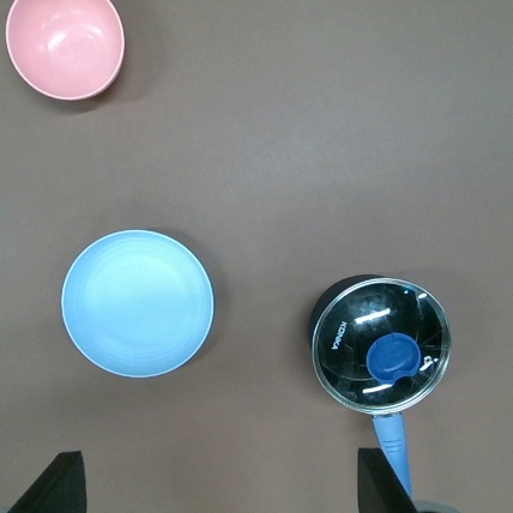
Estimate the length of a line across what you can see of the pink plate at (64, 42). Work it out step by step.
Physical size ≈ 13.3 cm
Opposite edges: (8, 50), (124, 50)
Size in pixels = 124 − 8 = 116 px
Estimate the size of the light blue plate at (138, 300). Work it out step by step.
Physical size ≈ 19.8 cm
Opposite edges: (62, 303), (212, 303)
Size in pixels = 212 − 62 = 150 px
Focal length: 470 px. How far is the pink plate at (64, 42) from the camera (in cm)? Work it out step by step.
Distance = focal length × physical size ÷ size in pixels = 470 × 13.3 ÷ 116 = 53.9 cm
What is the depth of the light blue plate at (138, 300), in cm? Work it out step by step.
Distance = focal length × physical size ÷ size in pixels = 470 × 19.8 ÷ 150 = 62.0 cm
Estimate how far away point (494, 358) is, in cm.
64.6
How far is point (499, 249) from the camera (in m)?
0.625
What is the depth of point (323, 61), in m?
0.586
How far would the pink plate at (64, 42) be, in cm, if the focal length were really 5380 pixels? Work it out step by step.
Distance = focal length × physical size ÷ size in pixels = 5380 × 13.3 ÷ 116 = 616.8 cm
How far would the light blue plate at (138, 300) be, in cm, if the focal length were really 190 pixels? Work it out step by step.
Distance = focal length × physical size ÷ size in pixels = 190 × 19.8 ÷ 150 = 25.1 cm
